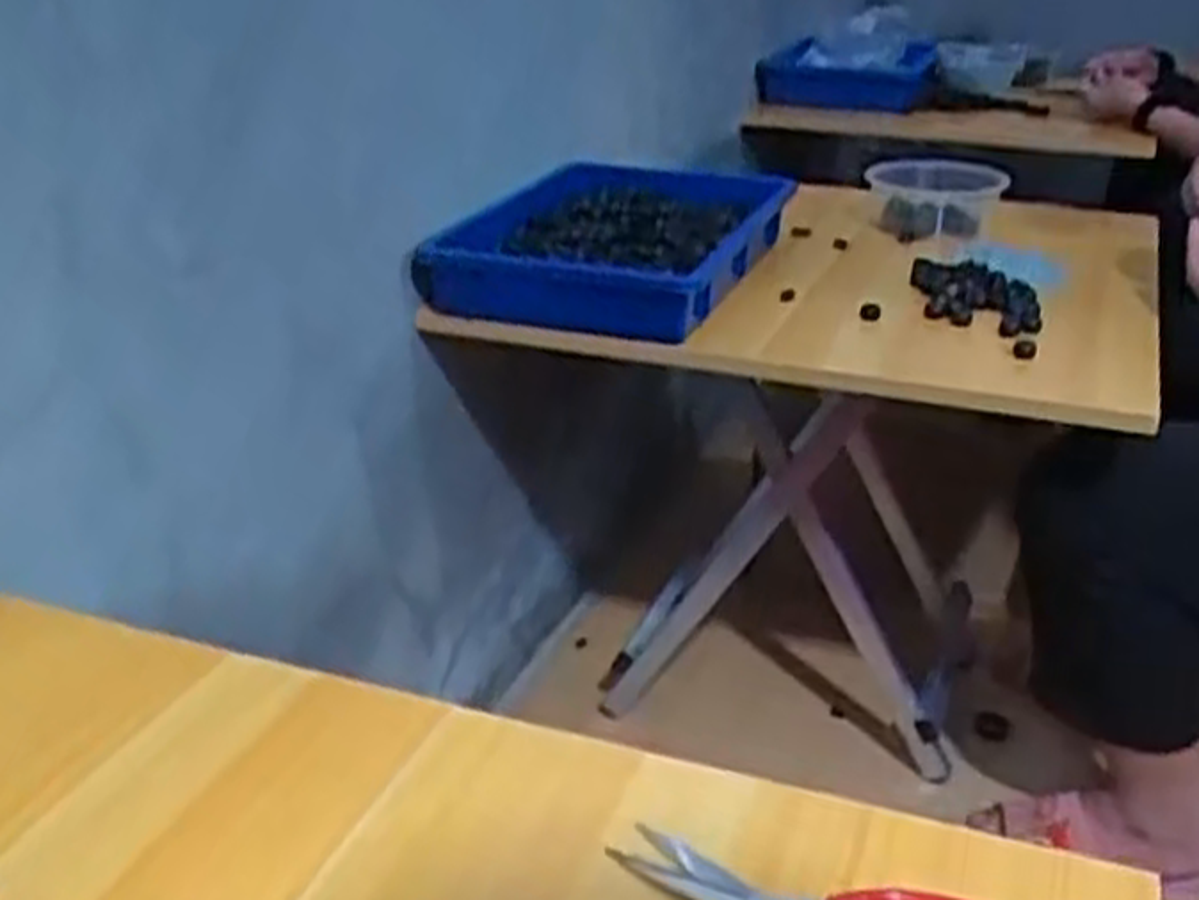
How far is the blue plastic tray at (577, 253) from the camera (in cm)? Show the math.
Endpoints: (425, 239), (753, 265)
Actual span ≈ 30.1 cm
Apparent span = √((753 − 425)² + (265 − 239)²) = 329 px
Focal length ≈ 1280 px
Distance = focal length × actual span ÷ apparent span = 1280 × 30.1 ÷ 329 = 117.1 cm
